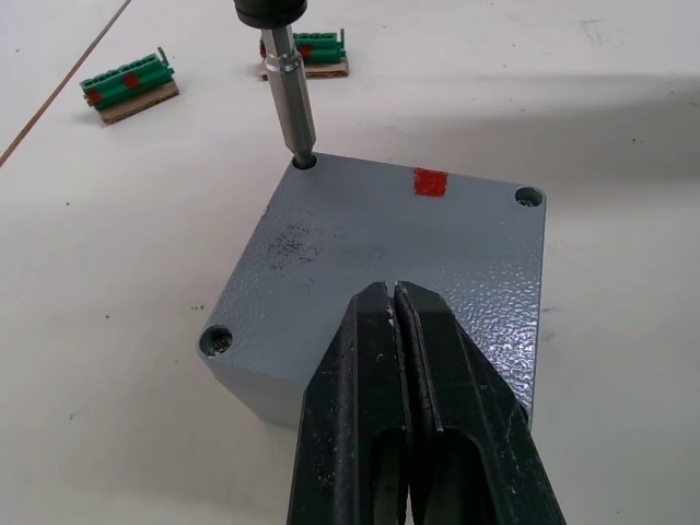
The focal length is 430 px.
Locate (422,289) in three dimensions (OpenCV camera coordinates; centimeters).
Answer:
(1.6, 0.6, 9.5)

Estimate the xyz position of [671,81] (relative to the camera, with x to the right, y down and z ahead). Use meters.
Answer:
(0.173, -0.097, 0.227)

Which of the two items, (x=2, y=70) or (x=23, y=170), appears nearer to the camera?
(x=23, y=170)

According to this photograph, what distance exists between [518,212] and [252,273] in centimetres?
7.3

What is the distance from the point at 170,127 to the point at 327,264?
0.158 meters

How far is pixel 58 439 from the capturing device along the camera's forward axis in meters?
0.137

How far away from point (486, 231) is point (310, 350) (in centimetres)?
5.6

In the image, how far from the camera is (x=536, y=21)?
0.266m

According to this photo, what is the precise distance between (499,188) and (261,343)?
77 mm

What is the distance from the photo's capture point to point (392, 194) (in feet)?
0.399

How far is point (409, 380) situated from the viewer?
69mm

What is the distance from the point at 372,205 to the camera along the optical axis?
120 mm

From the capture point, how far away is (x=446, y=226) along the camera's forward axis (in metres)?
0.116

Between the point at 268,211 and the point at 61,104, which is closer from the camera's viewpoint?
the point at 268,211

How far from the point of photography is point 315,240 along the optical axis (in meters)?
0.115

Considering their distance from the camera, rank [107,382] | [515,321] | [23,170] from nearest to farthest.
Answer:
[515,321] → [107,382] → [23,170]

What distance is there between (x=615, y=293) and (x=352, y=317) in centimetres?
12.3

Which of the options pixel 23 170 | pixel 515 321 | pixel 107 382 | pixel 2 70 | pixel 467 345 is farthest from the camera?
pixel 2 70

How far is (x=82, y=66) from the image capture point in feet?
0.836

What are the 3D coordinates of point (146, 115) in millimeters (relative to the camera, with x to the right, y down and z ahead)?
(-109, -78, 227)

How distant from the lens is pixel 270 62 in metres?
0.103

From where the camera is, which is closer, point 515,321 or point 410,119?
point 515,321

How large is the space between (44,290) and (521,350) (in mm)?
177
